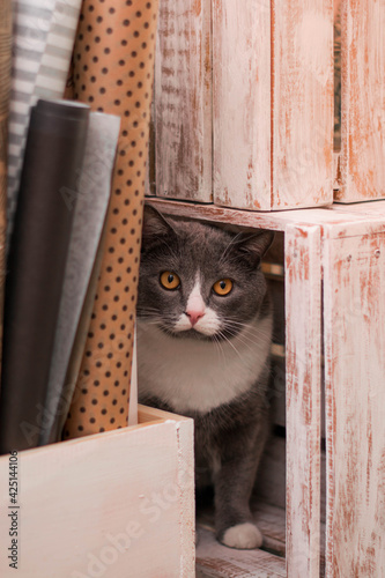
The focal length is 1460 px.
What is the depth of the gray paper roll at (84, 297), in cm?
81.6
